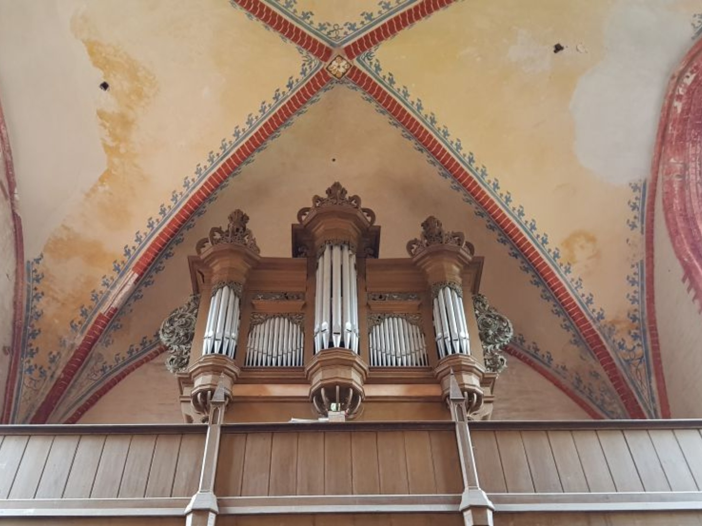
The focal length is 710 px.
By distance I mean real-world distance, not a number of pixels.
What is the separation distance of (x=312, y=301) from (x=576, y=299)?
3709mm

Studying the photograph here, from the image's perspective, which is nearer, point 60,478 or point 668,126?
point 60,478

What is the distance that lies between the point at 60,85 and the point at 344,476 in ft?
20.2

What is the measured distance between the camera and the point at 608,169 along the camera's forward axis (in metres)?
9.30

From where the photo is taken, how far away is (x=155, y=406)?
32.6 ft

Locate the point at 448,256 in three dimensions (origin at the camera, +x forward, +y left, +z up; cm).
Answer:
(839, -116, 8)

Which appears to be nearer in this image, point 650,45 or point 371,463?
point 371,463

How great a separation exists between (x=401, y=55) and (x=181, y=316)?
171 inches

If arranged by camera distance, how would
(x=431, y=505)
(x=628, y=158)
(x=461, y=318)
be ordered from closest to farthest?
1. (x=431, y=505)
2. (x=461, y=318)
3. (x=628, y=158)

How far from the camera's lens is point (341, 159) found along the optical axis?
10.3m

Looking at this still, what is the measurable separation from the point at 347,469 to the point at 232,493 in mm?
852

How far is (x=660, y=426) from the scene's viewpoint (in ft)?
18.2

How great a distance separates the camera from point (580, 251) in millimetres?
9501

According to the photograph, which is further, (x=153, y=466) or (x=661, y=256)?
(x=661, y=256)

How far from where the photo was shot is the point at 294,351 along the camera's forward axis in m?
7.62

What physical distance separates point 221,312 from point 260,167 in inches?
118

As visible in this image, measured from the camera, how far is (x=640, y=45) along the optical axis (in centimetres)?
859

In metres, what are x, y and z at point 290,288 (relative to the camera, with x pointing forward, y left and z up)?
(8.42, 0.71, -0.30)

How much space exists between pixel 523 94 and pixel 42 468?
710 centimetres

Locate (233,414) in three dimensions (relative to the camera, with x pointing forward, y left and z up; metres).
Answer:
(7.12, 1.17, -1.51)

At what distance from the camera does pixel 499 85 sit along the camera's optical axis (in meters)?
9.31

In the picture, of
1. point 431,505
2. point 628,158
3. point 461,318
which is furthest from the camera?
point 628,158

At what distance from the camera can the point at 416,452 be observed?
5.38 meters
